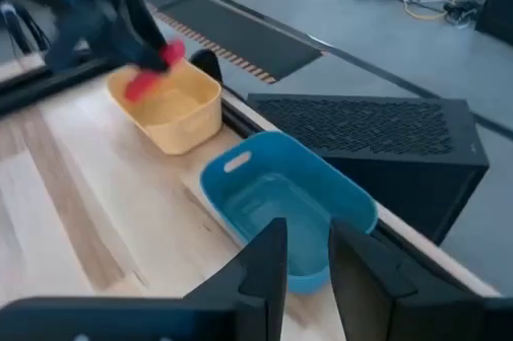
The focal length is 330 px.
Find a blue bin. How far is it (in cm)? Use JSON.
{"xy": [268, 181], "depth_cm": 37.7}
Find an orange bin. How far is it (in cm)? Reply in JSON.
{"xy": [185, 91], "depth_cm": 49.2}
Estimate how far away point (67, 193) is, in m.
0.39
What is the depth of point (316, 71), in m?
2.10
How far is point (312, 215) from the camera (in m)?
0.34
